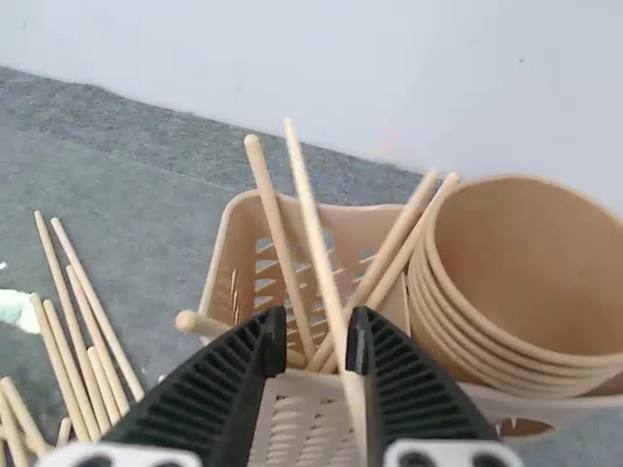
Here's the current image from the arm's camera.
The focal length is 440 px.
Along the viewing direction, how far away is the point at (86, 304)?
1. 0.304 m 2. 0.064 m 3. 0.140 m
1.
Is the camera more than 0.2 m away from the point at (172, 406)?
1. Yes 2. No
2.
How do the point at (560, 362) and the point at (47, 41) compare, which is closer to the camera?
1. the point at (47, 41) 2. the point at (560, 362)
2.
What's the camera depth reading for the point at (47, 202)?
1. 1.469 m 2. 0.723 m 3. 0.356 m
3.
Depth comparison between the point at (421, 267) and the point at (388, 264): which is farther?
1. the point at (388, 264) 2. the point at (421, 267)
1.
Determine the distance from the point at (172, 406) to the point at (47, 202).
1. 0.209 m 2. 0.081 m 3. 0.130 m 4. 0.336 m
4.
